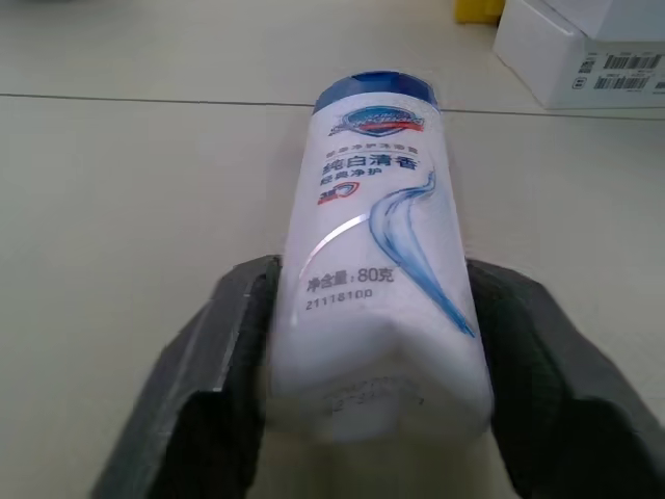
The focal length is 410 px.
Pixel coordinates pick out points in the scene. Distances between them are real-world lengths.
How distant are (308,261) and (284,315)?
0.012 meters

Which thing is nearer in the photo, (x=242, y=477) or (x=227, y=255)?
(x=242, y=477)

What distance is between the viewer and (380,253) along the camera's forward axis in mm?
76

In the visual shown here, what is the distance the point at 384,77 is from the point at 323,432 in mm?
113

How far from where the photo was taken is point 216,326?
6.9cm

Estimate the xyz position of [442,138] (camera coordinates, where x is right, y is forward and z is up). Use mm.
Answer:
(36, 128, 34)

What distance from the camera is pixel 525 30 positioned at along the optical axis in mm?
199

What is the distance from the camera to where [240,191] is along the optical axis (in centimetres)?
14.4

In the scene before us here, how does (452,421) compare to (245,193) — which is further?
(245,193)

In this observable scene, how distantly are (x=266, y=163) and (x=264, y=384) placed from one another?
10.4 centimetres

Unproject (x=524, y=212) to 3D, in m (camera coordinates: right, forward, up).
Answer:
(0.064, 0.133, 0.012)

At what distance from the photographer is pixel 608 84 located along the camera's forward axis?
7.39 inches

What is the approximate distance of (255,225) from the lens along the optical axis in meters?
0.130

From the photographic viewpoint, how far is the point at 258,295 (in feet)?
0.258

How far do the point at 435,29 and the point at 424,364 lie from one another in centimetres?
27.6

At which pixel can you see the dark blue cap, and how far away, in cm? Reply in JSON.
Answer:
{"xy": [376, 85], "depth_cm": 13.3}

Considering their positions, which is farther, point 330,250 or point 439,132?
point 439,132

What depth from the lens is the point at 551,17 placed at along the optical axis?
181 millimetres
